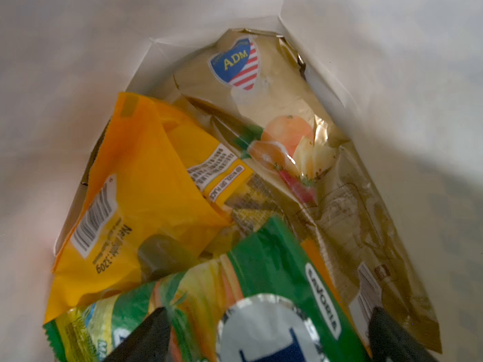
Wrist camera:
A tight bounding box around the green packet at column 262, row 270 must grow to also include the orange-yellow packet at column 139, row 194. Which side edge has to be pushed outward, the left or right one? Answer in JSON. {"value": "left"}
Poking the orange-yellow packet at column 139, row 194 so it moves toward the image's vertical centre line: left or right side? Answer in JSON. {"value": "left"}
Suppose a radar at the camera lens pinged once. Would the echo off the green packet at column 262, row 270 arrive before the echo off the orange-yellow packet at column 139, row 194? Answer in JSON. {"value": "yes"}
If this photo were turned upside down, which would then appear higher in it: the tan packet at column 280, row 90 or the green packet at column 262, row 270? Answer in JSON. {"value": "the green packet"}
